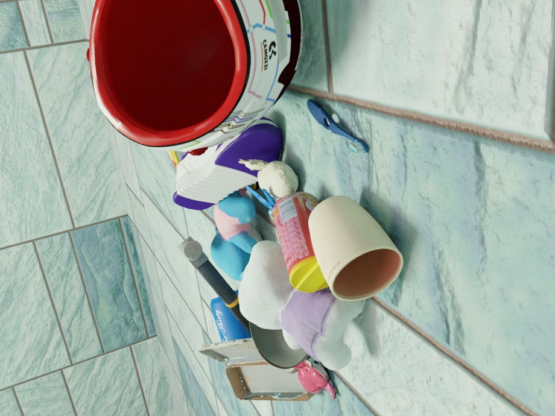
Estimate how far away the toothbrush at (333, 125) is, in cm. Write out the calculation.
Opposite edges: (307, 100), (367, 152)
True span parallel to the image plane: about 9.4 cm
Span in the image = sqrt((367 - 307)^2 + (152 - 100)^2) = 79 px
Focal length: about 550 px
Distance = focal length * true span / span in the image = 550 * 9.4 / 79 = 65.4 cm
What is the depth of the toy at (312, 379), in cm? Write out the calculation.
Opposite edges: (301, 362), (333, 398)
True span parallel to the image plane: about 8.0 cm
Span in the image = sqrt((333 - 301)^2 + (398 - 362)^2) = 48 px
Distance = focal length * true span / span in the image = 550 * 8.0 / 48 = 91.7 cm
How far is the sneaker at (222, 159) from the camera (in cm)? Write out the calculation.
Opposite edges: (173, 195), (283, 143)
True span parallel to the image plane: about 19.7 cm
Span in the image = sqrt((283 - 173)^2 + (195 - 143)^2) = 122 px
Distance = focal length * true span / span in the image = 550 * 19.7 / 122 = 88.8 cm
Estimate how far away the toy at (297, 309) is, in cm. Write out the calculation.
Opposite edges: (239, 284), (351, 355)
True span parallel to the image plane: about 18.5 cm
Span in the image = sqrt((351 - 239)^2 + (355 - 284)^2) = 133 px
Distance = focal length * true span / span in the image = 550 * 18.5 / 133 = 76.5 cm
